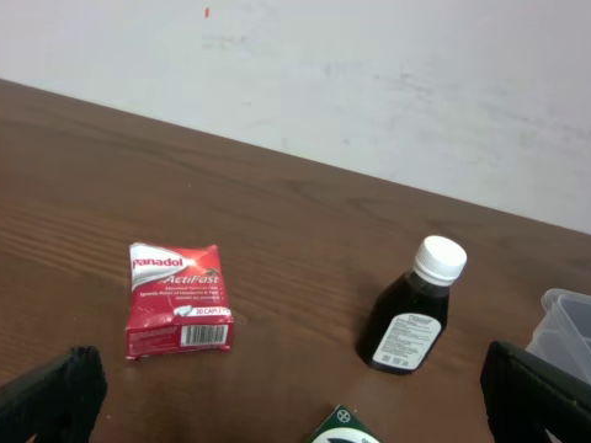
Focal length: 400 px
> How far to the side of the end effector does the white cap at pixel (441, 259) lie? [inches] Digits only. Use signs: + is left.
-4
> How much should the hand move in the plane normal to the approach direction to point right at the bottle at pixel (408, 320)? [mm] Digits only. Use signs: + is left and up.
(-86, -111)
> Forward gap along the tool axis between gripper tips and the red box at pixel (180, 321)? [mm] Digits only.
138
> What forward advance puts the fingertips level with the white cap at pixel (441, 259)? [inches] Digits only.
6
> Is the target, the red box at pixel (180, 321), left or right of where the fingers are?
left
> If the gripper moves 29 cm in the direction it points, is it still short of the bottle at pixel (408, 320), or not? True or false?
false
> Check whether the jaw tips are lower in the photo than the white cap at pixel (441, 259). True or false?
true
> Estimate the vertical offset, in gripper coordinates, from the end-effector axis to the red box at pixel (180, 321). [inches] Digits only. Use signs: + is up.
-4
